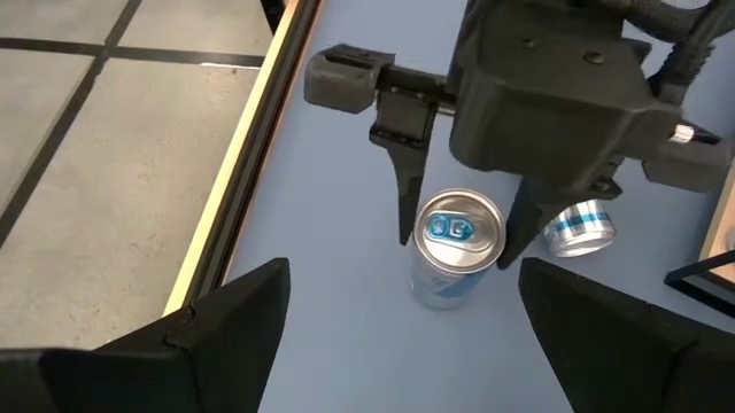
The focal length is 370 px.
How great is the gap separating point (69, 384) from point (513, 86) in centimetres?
12.0

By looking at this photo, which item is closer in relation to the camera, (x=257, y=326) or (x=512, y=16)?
(x=257, y=326)

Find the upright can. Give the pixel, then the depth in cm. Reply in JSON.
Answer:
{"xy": [461, 248], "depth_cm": 21.3}

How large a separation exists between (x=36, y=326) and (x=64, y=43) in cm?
126.0

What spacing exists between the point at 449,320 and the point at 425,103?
0.211m

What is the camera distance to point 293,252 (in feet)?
1.189

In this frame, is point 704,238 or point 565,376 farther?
point 704,238

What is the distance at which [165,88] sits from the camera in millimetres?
1455

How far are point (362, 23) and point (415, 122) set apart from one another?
344 millimetres

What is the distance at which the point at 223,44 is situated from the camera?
60.47 inches

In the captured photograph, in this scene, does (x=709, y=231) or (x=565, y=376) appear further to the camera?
(x=709, y=231)

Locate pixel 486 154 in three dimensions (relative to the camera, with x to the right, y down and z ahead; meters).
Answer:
(0.041, -0.020, 0.131)

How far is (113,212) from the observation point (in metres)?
1.232

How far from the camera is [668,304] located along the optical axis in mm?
313

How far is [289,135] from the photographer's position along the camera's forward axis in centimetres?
42.3

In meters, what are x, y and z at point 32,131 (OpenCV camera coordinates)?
(-1.299, -0.304, 1.409)

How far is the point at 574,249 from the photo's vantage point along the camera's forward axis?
0.316 m

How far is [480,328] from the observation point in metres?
0.318
